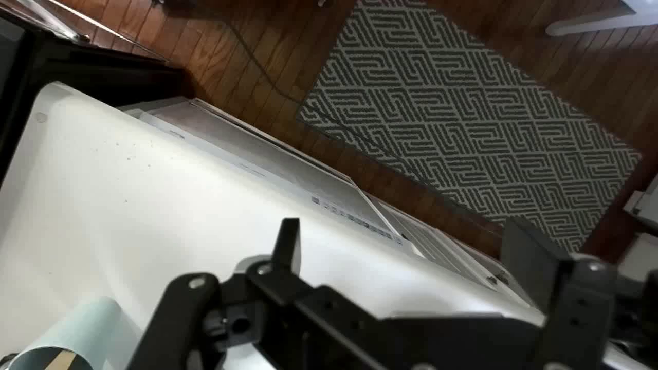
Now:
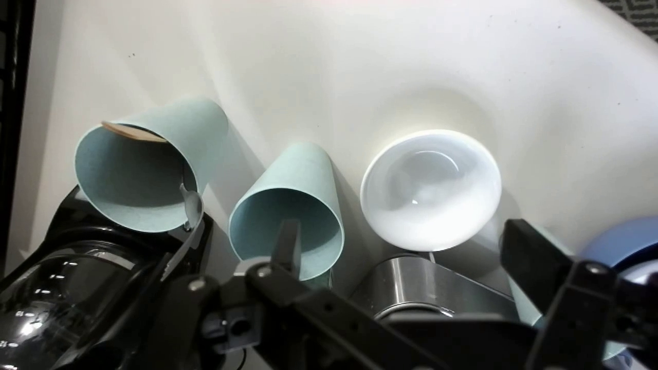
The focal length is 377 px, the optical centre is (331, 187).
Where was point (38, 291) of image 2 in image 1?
out of view
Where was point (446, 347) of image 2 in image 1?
on the gripper
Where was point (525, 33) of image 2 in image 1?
[309, 247]
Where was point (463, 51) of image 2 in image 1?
hidden
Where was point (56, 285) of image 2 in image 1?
out of view
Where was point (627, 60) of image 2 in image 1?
[367, 257]
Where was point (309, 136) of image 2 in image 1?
hidden
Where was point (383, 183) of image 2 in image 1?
hidden
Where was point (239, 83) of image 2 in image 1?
[129, 285]
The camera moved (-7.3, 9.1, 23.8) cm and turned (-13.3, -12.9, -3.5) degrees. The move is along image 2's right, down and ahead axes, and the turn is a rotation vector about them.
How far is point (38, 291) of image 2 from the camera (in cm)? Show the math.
Same point in image 1: out of view, so can't triangulate
Estimated depth ≈ 33.3 cm
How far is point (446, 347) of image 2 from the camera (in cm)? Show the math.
Same point in image 1: it moves with the camera, so can't triangulate
Estimated depth ≈ 8.6 cm
